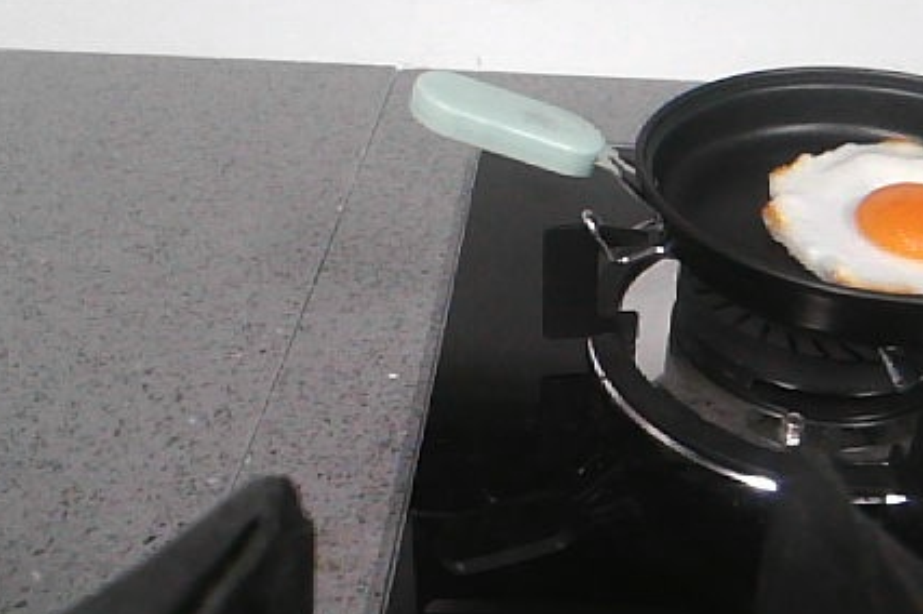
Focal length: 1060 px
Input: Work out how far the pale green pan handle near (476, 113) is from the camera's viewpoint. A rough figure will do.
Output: Around 35 centimetres.
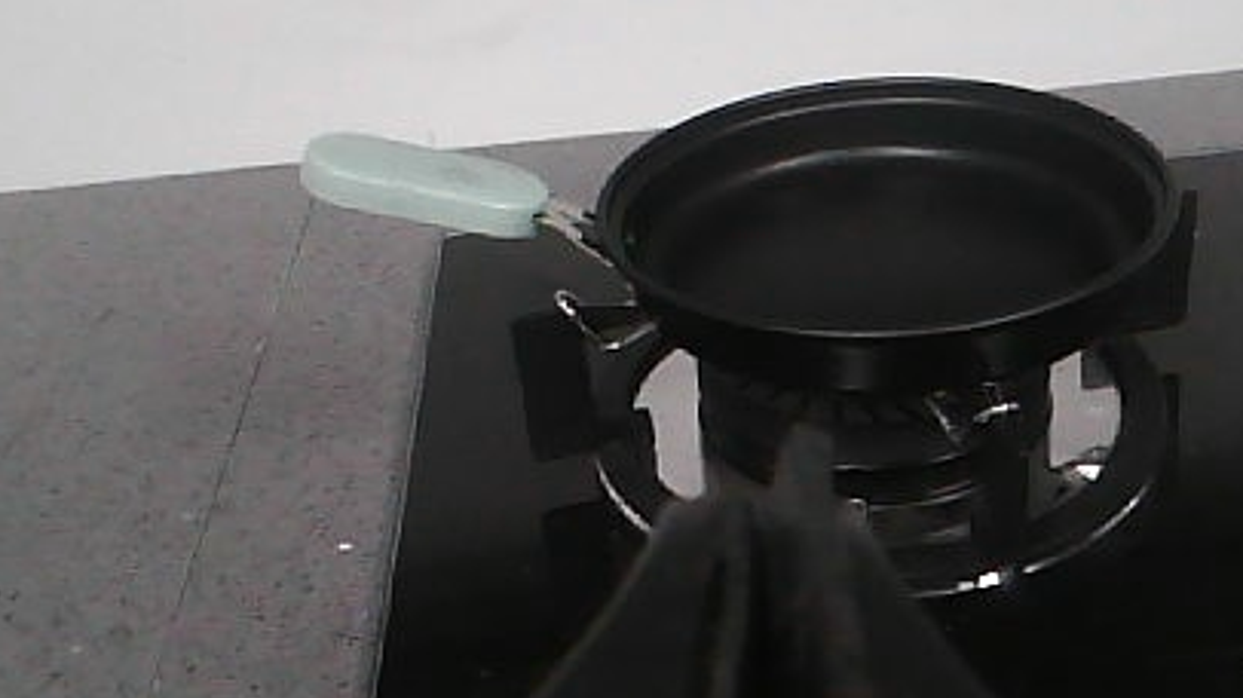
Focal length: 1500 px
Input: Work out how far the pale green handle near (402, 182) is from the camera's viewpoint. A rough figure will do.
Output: Around 40 centimetres.
